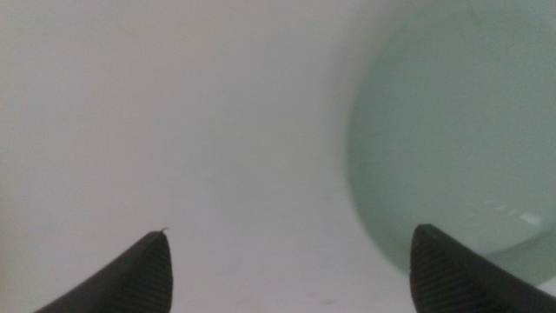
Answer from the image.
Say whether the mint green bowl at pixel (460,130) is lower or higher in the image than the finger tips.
In the image, the mint green bowl at pixel (460,130) appears higher than the finger tips.
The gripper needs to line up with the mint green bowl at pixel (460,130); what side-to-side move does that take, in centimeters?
That's 10.7 cm to the right.
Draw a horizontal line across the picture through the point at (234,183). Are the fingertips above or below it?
The fingertips appear below the point at (234,183) in the picture.
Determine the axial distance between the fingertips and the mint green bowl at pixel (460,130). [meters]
Estimated 0.129 m.
